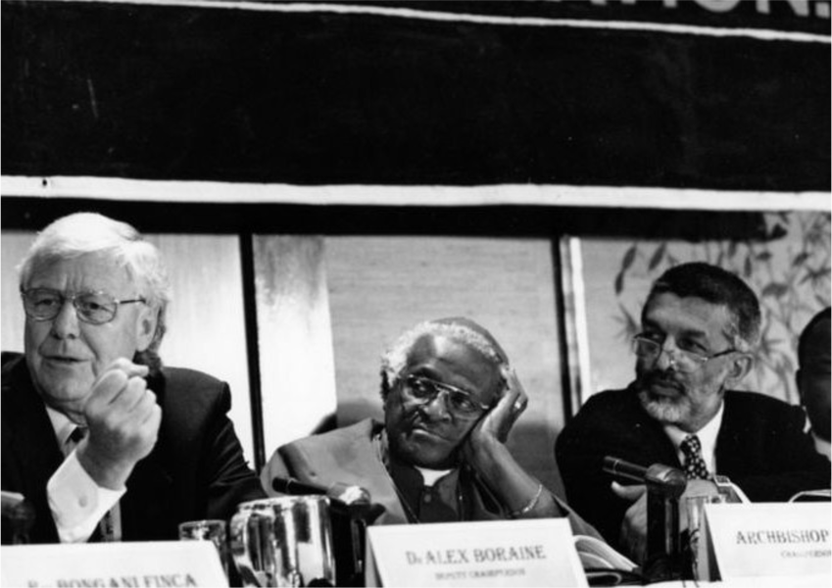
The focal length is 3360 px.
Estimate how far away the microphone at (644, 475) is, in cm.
498.8
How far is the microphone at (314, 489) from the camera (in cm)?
473.8
